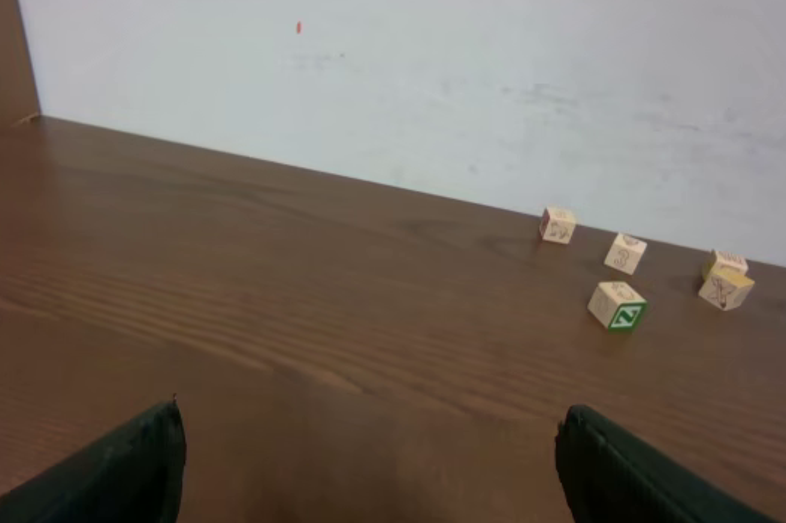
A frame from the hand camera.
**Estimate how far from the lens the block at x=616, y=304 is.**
41.5 cm

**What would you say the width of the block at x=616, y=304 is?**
4.5 cm

